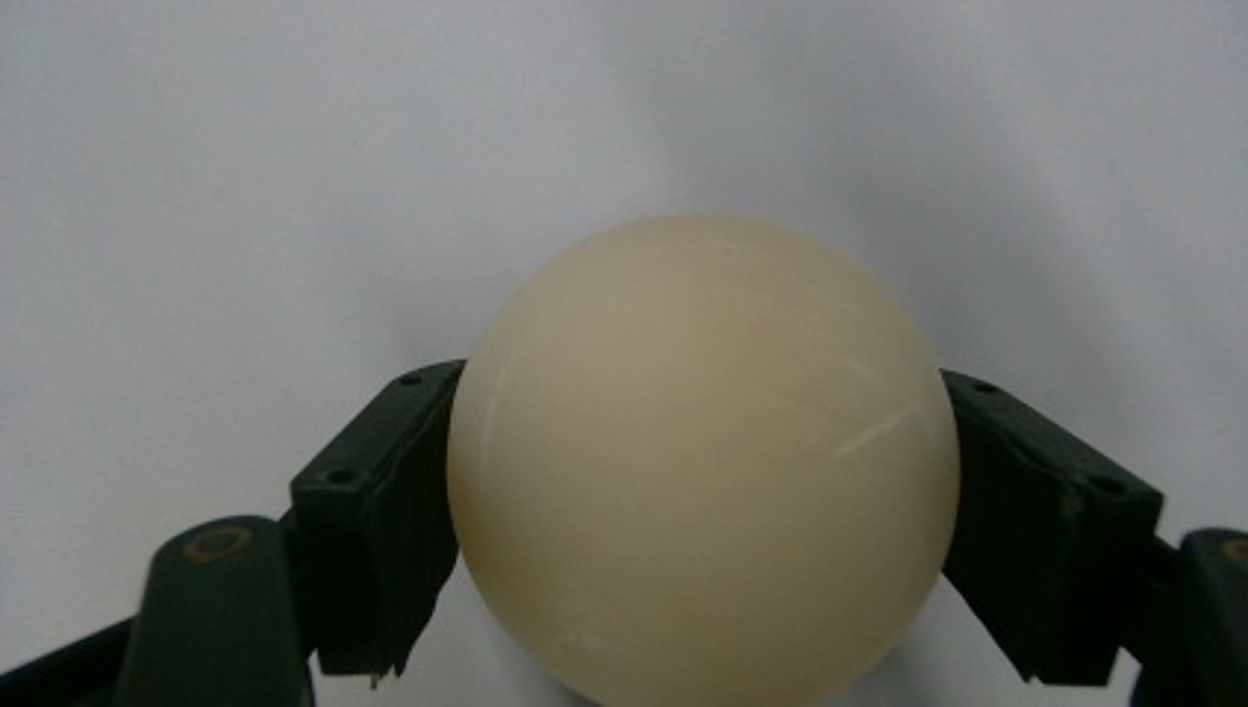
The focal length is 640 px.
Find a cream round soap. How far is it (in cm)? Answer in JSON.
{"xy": [704, 469], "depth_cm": 7.0}
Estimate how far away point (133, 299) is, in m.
0.109
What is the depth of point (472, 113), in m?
0.111
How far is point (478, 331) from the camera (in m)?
0.110
